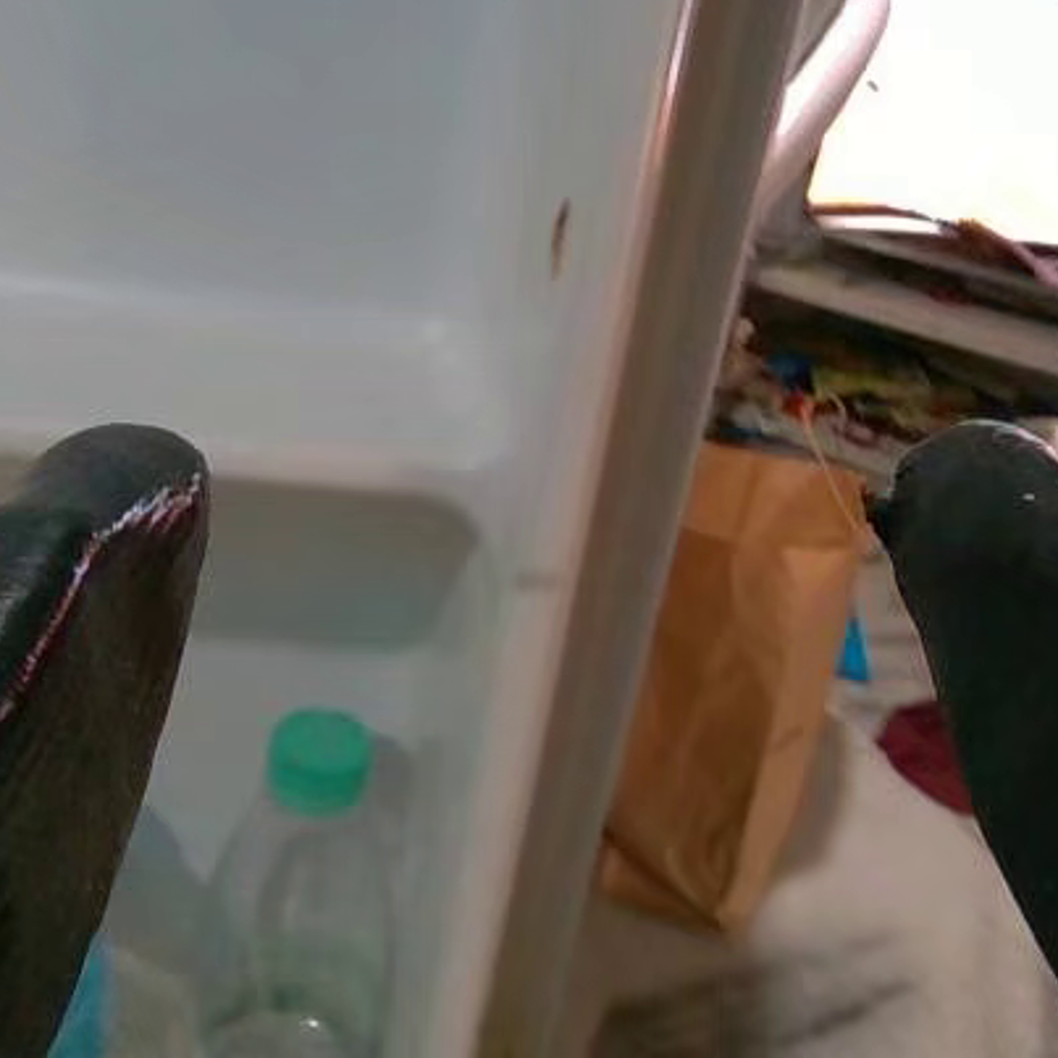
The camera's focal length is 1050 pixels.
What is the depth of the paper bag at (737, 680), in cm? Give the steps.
Actual size ≈ 41.3 cm
Edge pixels: (678, 920), (793, 459)
Size in the image = √((793 - 678)² + (920 - 459)²) = 475 px
Distance = focal length · actual size / size in the image = 1050 · 41.3 / 475 = 91.3 cm
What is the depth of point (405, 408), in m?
0.25
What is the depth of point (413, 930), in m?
0.29
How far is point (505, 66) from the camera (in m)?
0.23
